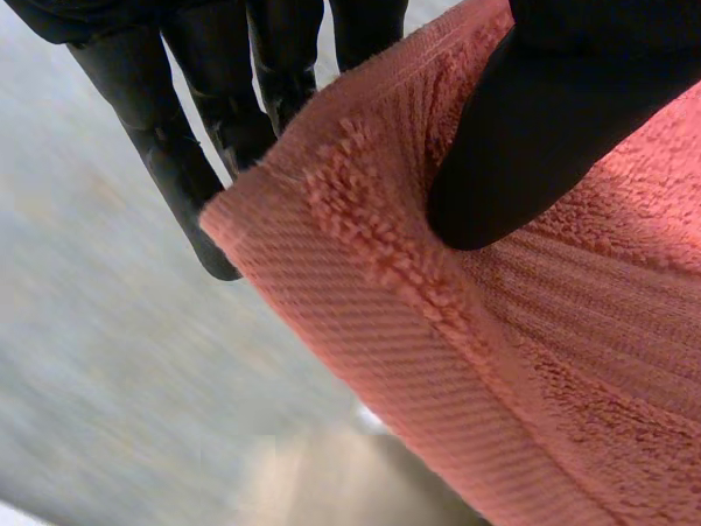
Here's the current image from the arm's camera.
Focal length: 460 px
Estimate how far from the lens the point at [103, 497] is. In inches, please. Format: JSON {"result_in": 19.5}
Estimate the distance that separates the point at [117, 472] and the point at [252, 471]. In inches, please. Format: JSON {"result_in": 5.9}
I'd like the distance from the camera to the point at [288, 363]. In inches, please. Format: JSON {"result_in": 21.9}
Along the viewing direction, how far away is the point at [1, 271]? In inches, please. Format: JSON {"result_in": 18.6}
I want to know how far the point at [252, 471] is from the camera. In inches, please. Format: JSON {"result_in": 21.4}
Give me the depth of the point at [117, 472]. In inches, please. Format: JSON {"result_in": 19.7}
